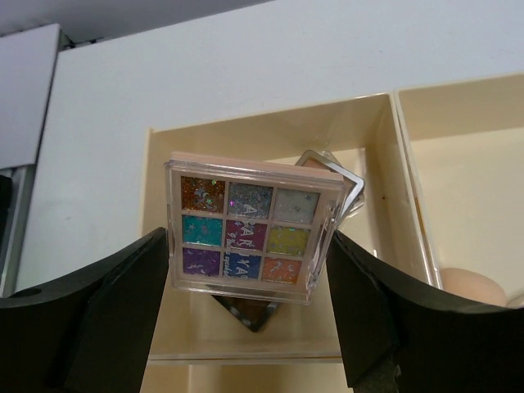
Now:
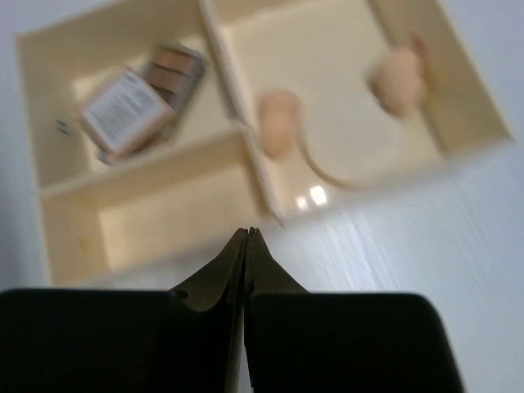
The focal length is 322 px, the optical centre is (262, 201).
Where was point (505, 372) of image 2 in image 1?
out of view
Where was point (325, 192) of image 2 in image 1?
out of view
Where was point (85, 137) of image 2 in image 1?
hidden
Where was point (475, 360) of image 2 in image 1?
out of view
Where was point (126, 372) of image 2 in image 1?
on the gripper
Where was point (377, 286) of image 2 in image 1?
out of view
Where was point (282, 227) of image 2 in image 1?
out of view
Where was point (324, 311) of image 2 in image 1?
on the gripper
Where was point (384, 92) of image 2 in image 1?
out of view
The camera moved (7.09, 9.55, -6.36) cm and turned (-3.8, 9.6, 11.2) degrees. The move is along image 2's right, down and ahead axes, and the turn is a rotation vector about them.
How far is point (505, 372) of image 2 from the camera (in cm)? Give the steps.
Match in image 1: out of view, so can't triangulate
Estimated depth: about 24.4 cm
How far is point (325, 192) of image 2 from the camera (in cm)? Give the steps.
Match in image 1: out of view, so can't triangulate
Estimated depth: about 28.3 cm
